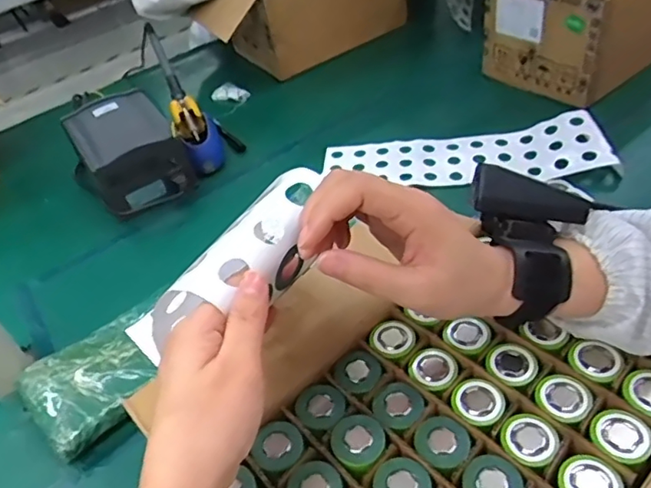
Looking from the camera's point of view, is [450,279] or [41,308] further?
[41,308]

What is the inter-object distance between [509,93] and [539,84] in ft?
0.240

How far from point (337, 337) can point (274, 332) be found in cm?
5.0

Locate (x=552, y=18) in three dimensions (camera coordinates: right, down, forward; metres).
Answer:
(0.337, -0.334, 0.833)

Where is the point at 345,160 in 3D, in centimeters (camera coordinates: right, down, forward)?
(2.9, -12.4, 83.6)

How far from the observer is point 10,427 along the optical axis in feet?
1.862

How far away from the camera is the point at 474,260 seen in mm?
323

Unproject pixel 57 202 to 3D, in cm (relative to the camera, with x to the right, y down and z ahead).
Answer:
(-40.5, -6.2, 85.0)

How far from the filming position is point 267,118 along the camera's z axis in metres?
1.113

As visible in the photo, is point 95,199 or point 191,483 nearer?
point 191,483

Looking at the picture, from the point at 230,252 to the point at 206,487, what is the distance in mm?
123

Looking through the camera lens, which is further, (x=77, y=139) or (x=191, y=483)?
(x=77, y=139)

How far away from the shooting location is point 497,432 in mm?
337

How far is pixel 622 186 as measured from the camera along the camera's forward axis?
72.9cm

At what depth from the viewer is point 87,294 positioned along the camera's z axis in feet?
2.386

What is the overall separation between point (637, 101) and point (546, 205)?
2.049 feet

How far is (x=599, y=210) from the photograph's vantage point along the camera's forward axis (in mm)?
365

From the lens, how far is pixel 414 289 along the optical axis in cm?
31.0

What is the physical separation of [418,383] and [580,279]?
12.2 cm

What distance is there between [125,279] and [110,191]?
0.122 m

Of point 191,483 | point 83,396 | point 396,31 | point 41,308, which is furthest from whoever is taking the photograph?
point 396,31

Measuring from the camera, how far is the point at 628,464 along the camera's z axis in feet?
1.022

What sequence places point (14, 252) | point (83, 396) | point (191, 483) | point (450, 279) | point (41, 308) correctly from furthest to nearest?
point (14, 252)
point (41, 308)
point (83, 396)
point (450, 279)
point (191, 483)
